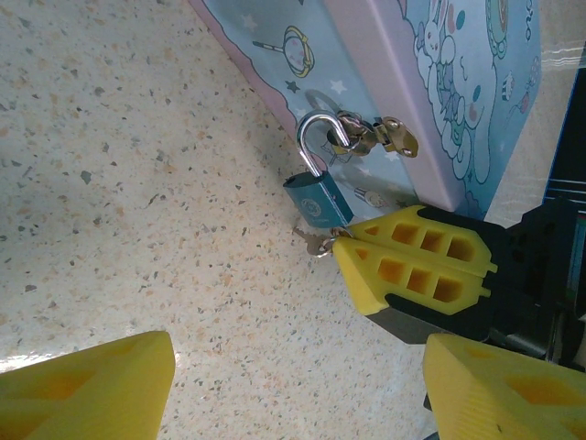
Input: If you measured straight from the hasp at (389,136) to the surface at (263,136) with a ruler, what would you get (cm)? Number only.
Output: 6.2
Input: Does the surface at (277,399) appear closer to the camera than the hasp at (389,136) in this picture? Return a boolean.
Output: False
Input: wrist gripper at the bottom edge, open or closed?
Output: Open, fingers wide apart.
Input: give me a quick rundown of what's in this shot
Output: An open padlock with a teal body sits by a pastel box with cartoon characters and a metal latch, all on a pale speckled surface. A second gripper with yellow ribbed fingers reaches in from the right, with a key at its fingertips. The camera's own yellow fingers show at the bottom corners.
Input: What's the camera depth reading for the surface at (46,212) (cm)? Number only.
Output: 11.4
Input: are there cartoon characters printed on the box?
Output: Yes, on the pastel box.
